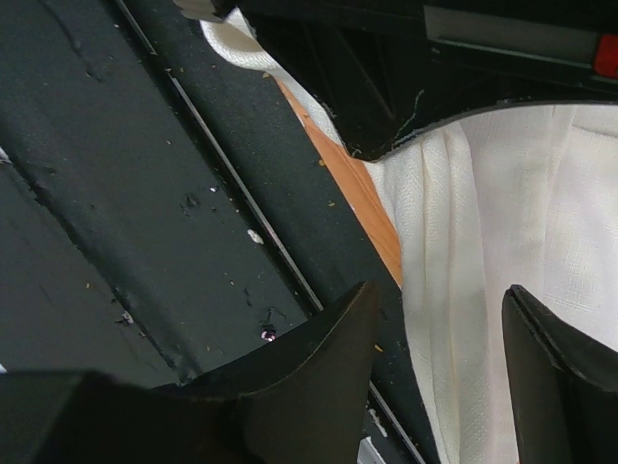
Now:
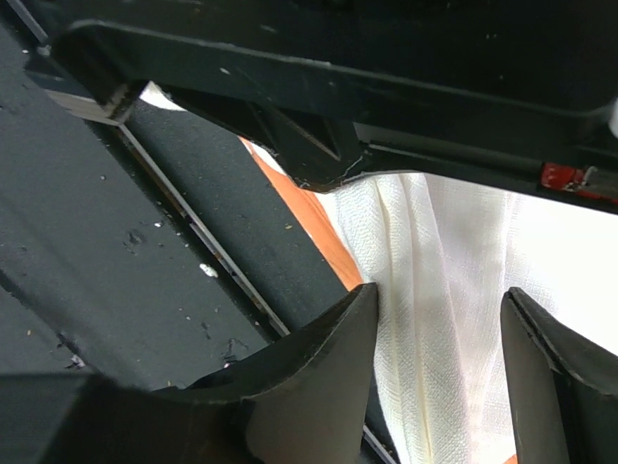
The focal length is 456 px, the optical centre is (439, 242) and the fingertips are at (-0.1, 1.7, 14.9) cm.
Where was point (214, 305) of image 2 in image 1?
[257, 272]
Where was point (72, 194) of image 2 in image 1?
[140, 156]
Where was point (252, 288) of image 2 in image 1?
[292, 262]
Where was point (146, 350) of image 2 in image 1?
[190, 313]
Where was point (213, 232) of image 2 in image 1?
[260, 205]
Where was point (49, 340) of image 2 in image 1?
[104, 295]
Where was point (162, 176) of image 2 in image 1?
[219, 150]
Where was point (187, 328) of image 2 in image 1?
[230, 293]
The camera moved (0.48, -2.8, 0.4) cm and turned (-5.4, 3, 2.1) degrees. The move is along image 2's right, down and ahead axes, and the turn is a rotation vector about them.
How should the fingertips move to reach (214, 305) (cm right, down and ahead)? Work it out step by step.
Match in image 1: (257, 272)
Lens distortion: small
Without the rotation = (257, 272) rotated by (5.4, -3, -2.1) degrees = (230, 236)
Shift in y = 236 − 305 = -69 px
Pixels from centre = 236 − 242 = -6 px
Depth = (focal length × move down − pixels from centre × move ahead) ÷ shift = (456 × (-2.8) − (-6) × 0.4) ÷ (-69) = (-1276.8 − (-2.4)) ÷ (-69) = -1274.4 ÷ (-69) = 18.5 cm
Right of the camera = (x − centre x) × depth ÷ focal length = (214 − 439) × 18.5 ÷ 456 = -9.1 cm
Down from the camera = (y − centre y) × depth ÷ focal length = (305 − 242) × 18.5 ÷ 456 = 2.6 cm
From the fingertips = (right, down, depth) − fingertips = (-9.1, 2.6, 18.5) − (-0.1, 1.7, 14.9) = (-9.0, 0.9, 3.6) cm
Between the fingers? no
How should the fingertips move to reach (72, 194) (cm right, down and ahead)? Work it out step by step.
Match in image 1: (140, 156)
Lens distortion: small
Without the rotation = (140, 156) rotated by (5.4, -3, -2.1) degrees = (93, 119)
Shift in y = 119 − 194 = -75 px
Pixels from centre = 119 − 242 = -123 px
Depth = (focal length × move down − pixels from centre × move ahead) ÷ shift = (456 × (-2.8) − (-123) × 0.4) ÷ (-75) = (-1276.8 − (-49.2)) ÷ (-75) = -1227.6 ÷ (-75) = 16.4 cm
Right of the camera ≈ -13.4 cm
Down from the camera ≈ -1.8 cm
From the fingertips = (right, down, depth) − fingertips = (-13.4, -1.8, 16.4) − (-0.1, 1.7, 14.9) = (-13.3, -3.5, 1.5) cm
Between the fingers? no
